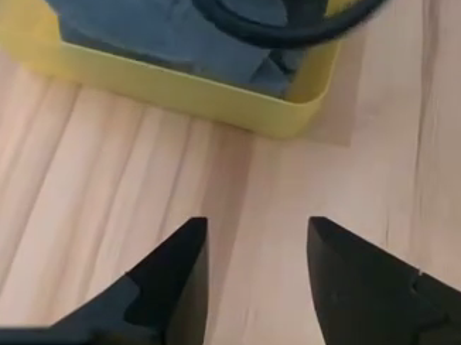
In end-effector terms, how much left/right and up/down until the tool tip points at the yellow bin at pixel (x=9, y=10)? Left by 167 mm; up by 45 mm.
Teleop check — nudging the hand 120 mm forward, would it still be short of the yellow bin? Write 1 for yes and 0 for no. 1
